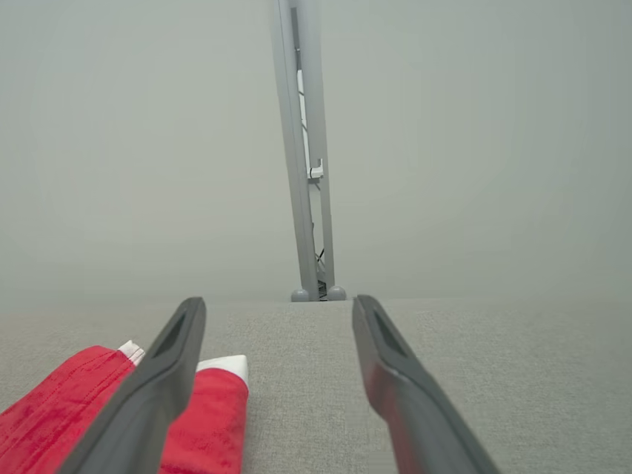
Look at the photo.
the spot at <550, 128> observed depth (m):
0.619
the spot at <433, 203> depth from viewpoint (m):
0.673
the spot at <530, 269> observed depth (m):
0.699
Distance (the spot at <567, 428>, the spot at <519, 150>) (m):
0.489
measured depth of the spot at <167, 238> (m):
0.708
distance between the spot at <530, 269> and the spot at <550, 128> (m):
0.242
